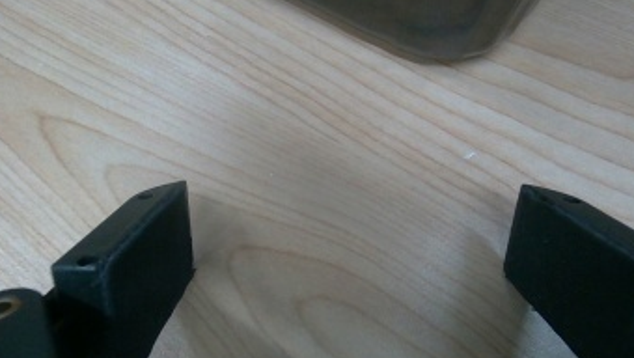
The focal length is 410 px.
From the lens, the spot at (608,64) is about 14cm away.
Between the spot at (84,340) and the spot at (299,288), the greater distance from the camera belongs to the spot at (299,288).
The segment joining the spot at (15,153) and the spot at (267,110) has a length of 7cm.
From where the picture was taken, the spot at (323,25) is about 14cm away.
